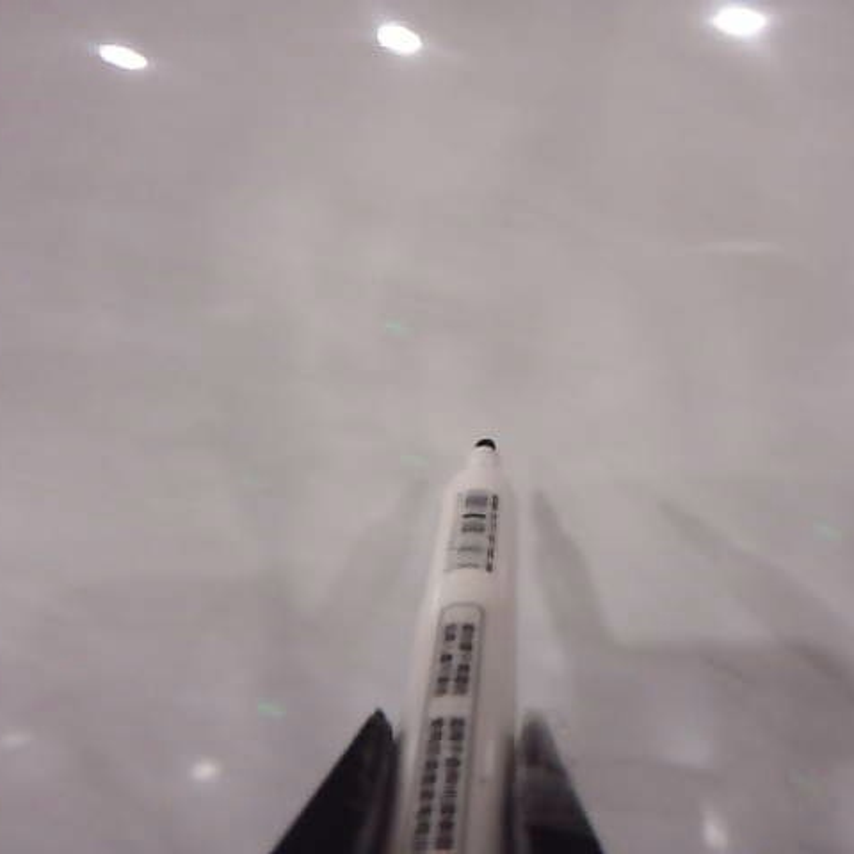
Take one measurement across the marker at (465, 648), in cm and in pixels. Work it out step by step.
Real size ≈ 1.4 cm
Edge pixels: (417, 644), (514, 653)
Size in the image = sqrt((514 - 417)^2 + (653 - 644)^2) = 97 px
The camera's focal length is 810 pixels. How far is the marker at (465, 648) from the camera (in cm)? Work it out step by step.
Distance = focal length * real size / size in the image = 810 * 1.4 / 97 = 11.7 cm
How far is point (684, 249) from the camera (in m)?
0.204
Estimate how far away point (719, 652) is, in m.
0.220
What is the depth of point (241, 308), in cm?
24.1
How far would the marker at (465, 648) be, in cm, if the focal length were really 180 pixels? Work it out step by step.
Distance = focal length * real size / size in the image = 180 * 1.4 / 97 = 2.6 cm
